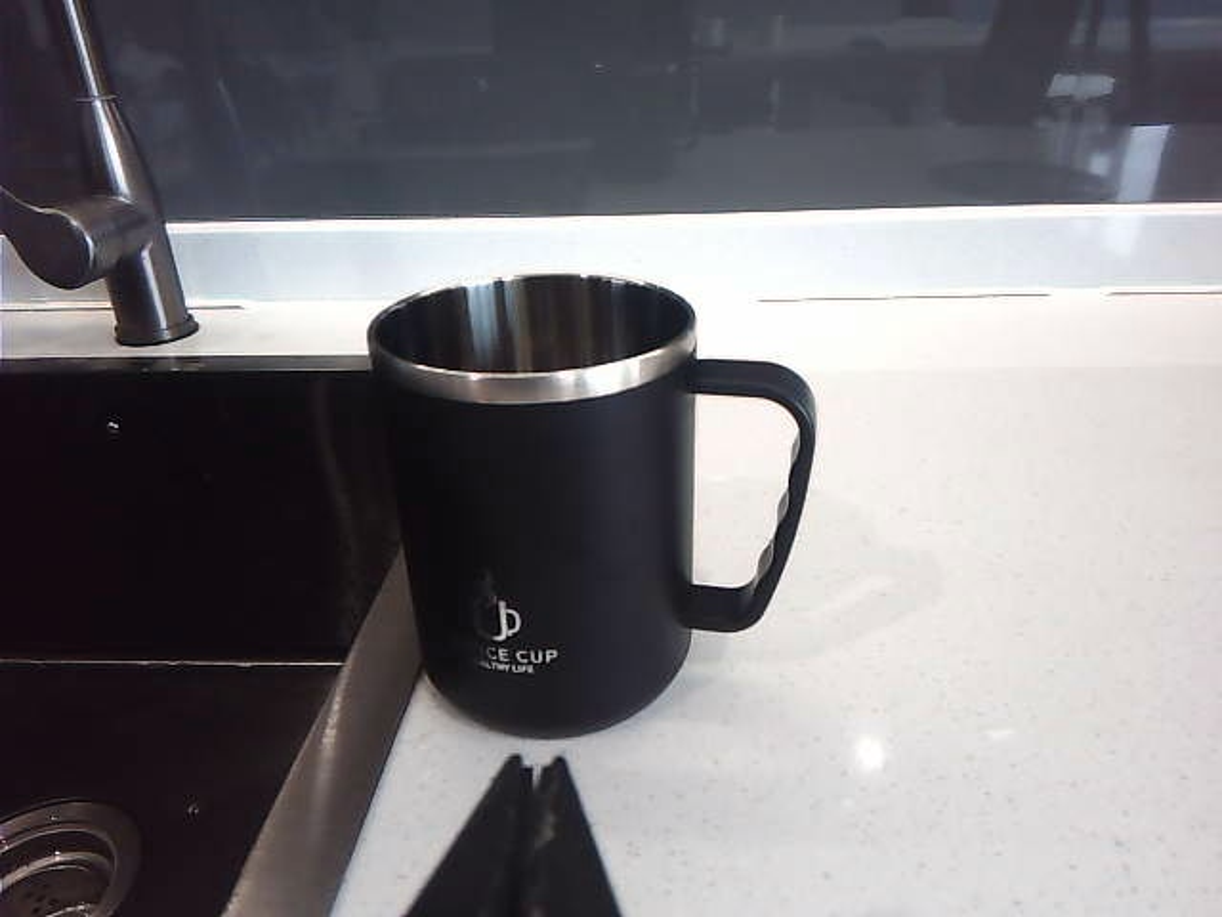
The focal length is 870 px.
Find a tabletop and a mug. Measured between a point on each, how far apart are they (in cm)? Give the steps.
Tabletop: pixel (993, 631), depth ~ 27.8 cm
Mug: pixel (547, 503), depth ~ 20.1 cm
Gap across the image ~ 14.3 cm
Depth gap = 27.8 - 20.1 = 7.7 cm
Total distance = sqrt(gap across the image**2 + depth gap**2) = sqrt(14.3**2 + 7.7**2) = 16.2 cm
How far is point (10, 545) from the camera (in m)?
0.528
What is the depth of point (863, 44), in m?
0.546
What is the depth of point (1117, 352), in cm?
49.5
